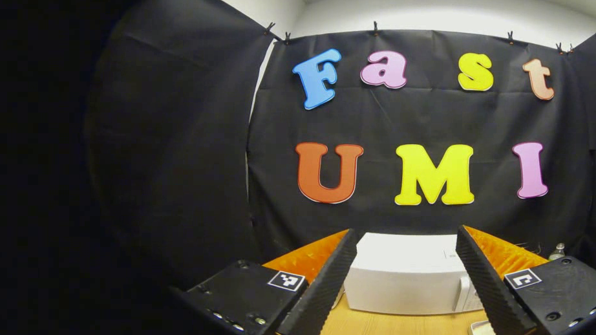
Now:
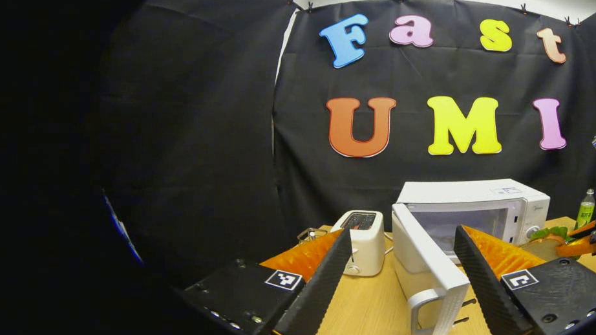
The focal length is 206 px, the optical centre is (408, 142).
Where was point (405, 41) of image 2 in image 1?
[376, 82]
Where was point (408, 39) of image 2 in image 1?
[380, 79]
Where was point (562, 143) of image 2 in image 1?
[542, 191]
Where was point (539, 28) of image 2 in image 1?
[526, 60]
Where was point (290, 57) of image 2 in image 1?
[264, 93]
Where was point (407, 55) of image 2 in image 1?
[378, 98]
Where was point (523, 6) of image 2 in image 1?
[509, 34]
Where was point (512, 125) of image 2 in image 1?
[488, 174]
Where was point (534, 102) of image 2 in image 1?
[515, 147]
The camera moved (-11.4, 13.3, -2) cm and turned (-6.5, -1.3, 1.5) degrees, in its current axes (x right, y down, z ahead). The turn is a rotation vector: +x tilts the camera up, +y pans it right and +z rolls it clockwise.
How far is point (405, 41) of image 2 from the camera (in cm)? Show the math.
Match in image 1: (376, 82)
Lens distortion: too large to triangulate
Estimated depth ~ 88.9 cm
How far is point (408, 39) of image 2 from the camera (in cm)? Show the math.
Match in image 1: (380, 79)
Lens distortion: too large to triangulate
Estimated depth ~ 89.0 cm
